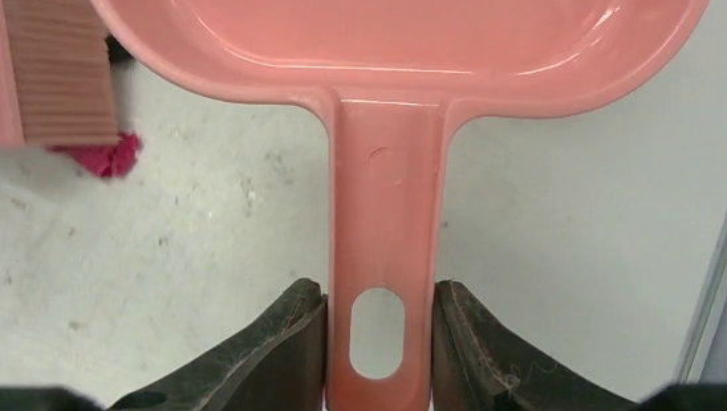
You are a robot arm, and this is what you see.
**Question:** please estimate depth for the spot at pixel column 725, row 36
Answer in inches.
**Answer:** about 20.1 inches

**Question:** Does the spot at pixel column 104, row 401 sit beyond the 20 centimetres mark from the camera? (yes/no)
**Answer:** yes

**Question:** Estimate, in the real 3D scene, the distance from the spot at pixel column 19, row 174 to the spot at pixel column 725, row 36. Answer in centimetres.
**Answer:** about 59.8 centimetres

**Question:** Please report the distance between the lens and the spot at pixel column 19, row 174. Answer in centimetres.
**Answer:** about 41.9 centimetres

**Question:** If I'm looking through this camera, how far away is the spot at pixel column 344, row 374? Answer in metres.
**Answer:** about 0.133 metres

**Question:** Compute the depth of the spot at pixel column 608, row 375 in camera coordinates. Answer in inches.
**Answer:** about 17.3 inches

